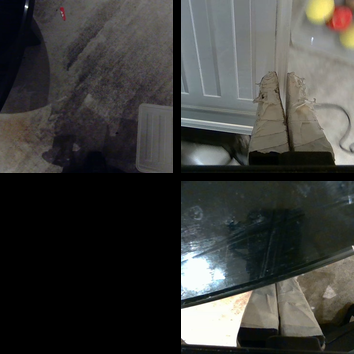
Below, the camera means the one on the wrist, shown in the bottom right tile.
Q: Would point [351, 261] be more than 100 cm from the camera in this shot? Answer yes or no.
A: No.
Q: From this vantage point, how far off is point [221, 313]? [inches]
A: 21.1
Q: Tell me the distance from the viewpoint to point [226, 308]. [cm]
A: 53.3
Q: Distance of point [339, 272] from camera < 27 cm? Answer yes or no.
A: No.
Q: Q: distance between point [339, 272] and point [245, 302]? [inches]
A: 13.1
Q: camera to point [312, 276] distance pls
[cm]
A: 52.2
